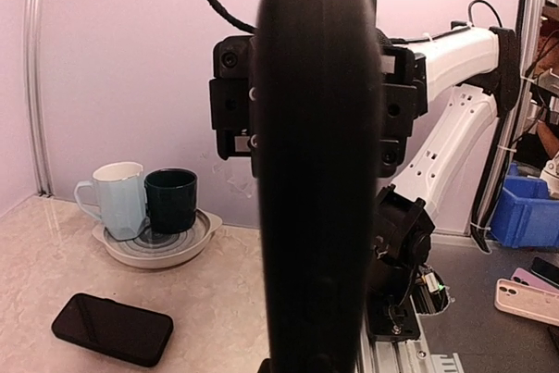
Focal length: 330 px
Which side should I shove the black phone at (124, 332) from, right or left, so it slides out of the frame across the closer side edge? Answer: Right
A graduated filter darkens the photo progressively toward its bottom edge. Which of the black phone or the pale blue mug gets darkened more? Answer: The black phone
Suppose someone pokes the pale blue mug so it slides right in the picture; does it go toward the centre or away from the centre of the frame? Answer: Toward the centre
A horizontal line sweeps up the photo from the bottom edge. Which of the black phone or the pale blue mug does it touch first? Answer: The black phone
